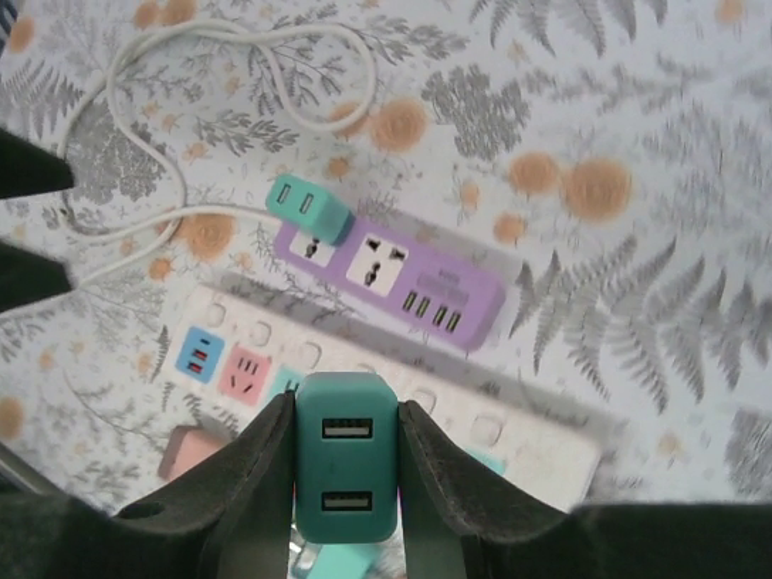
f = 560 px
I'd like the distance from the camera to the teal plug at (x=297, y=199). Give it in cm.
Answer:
around 34.1 centimeters
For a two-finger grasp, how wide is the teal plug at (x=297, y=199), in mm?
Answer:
around 27 millimeters
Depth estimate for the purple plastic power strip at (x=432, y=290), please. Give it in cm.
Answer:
around 34.8 centimeters
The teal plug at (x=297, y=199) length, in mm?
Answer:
around 55 millimeters
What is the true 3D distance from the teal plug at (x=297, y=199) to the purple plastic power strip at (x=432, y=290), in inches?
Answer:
around 3.9 inches
